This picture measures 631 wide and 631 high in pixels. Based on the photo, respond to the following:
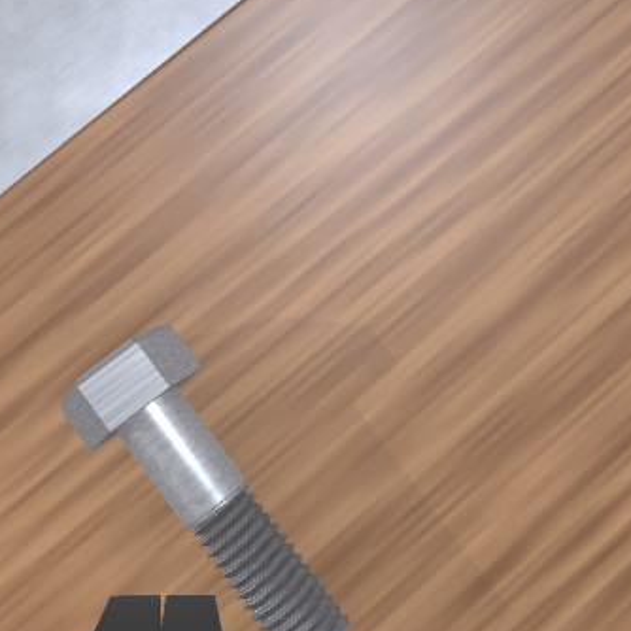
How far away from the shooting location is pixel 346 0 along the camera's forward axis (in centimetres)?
27.7

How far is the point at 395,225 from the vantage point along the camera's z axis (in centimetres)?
27.1

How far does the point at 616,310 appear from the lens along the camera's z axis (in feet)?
0.90

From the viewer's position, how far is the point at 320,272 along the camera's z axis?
26.8cm

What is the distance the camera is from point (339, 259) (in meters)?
0.27

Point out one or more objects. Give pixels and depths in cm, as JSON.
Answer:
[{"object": "bolt", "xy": [204, 488], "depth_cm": 23.5}]

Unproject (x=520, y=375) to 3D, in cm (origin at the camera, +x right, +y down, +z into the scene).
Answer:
(5.7, 1.6, 27.0)

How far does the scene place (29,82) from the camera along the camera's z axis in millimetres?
924

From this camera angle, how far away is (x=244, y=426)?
0.26 metres

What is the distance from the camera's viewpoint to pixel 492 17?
11.00 inches
